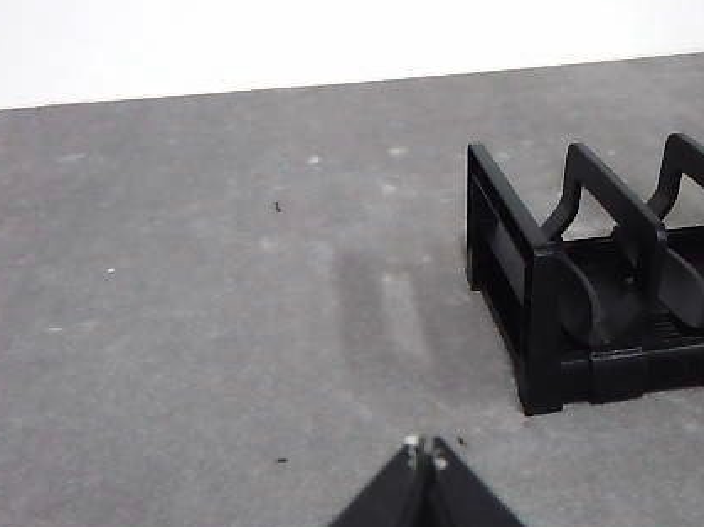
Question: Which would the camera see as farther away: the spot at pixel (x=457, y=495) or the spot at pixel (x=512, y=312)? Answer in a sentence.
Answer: Ranking the spot at pixel (x=457, y=495) and the spot at pixel (x=512, y=312) by depth, the farther comes out as the spot at pixel (x=512, y=312).

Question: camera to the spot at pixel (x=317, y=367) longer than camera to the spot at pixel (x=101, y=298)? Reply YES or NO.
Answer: NO.

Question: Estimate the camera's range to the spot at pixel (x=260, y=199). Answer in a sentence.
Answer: From the lens, the spot at pixel (x=260, y=199) is about 20.9 inches away.

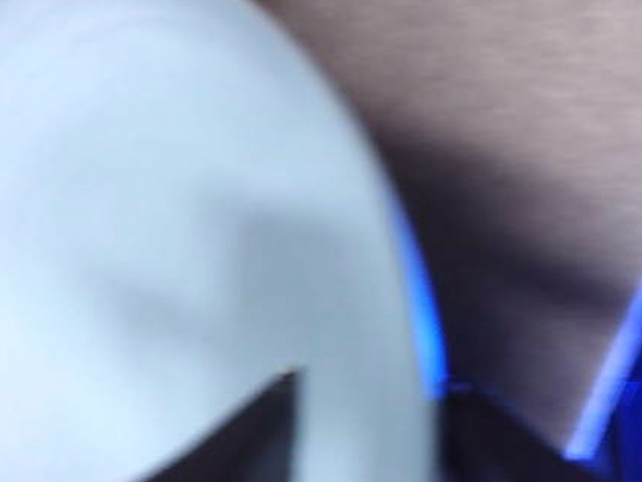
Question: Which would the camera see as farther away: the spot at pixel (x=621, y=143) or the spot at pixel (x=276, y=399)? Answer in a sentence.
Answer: Ranking the spot at pixel (x=621, y=143) and the spot at pixel (x=276, y=399) by depth, the farther comes out as the spot at pixel (x=621, y=143).

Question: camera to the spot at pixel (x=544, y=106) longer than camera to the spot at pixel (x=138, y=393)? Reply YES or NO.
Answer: NO.

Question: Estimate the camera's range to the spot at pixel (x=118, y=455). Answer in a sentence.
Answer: From the lens, the spot at pixel (x=118, y=455) is about 7.8 inches away.

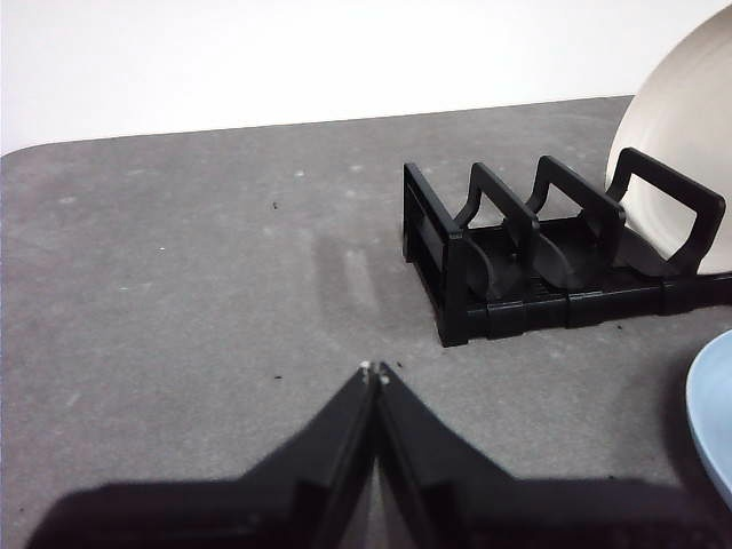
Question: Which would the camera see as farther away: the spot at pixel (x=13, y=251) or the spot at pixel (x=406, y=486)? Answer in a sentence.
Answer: Ranking the spot at pixel (x=13, y=251) and the spot at pixel (x=406, y=486) by depth, the farther comes out as the spot at pixel (x=13, y=251).

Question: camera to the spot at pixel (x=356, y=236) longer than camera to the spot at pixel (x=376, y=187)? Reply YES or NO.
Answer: NO.

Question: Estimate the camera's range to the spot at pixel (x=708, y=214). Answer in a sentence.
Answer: From the lens, the spot at pixel (x=708, y=214) is about 12.8 inches away.

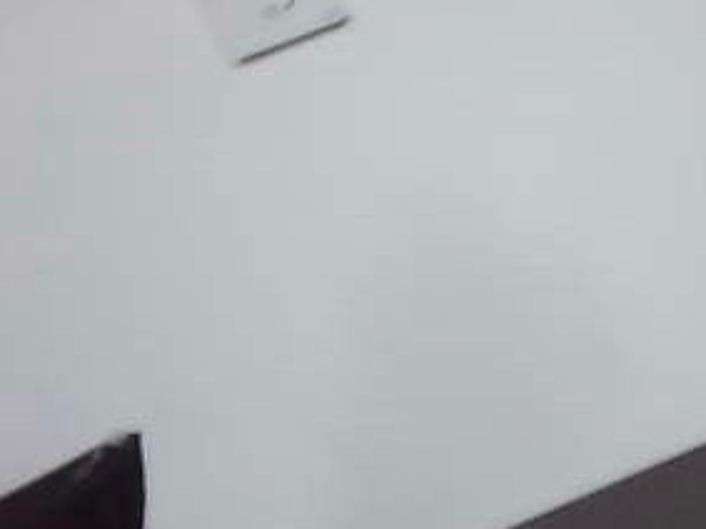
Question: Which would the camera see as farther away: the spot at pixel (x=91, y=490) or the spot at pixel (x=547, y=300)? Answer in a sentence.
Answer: Ranking the spot at pixel (x=91, y=490) and the spot at pixel (x=547, y=300) by depth, the farther comes out as the spot at pixel (x=547, y=300).

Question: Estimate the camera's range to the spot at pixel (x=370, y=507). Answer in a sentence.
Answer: From the lens, the spot at pixel (x=370, y=507) is about 38.5 inches away.

